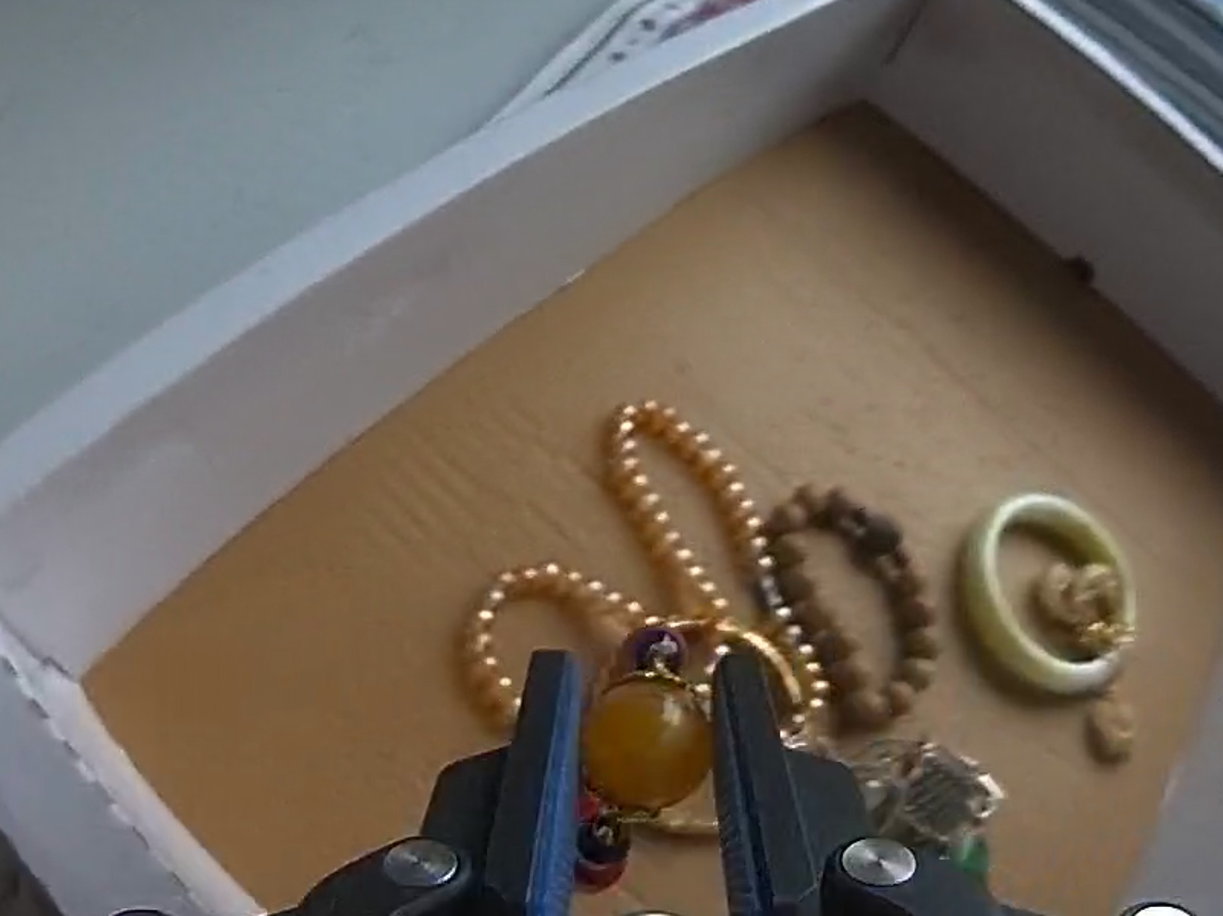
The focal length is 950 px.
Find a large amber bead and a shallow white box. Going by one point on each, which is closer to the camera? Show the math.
Large amber bead: pixel (649, 742), depth ≈ 11.6 cm
Shallow white box: pixel (38, 557), depth ≈ 17.4 cm
Depths: 11.6 < 17.4
Closer: large amber bead
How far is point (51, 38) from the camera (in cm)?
36.1
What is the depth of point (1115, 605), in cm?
32.3
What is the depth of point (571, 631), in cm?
27.7
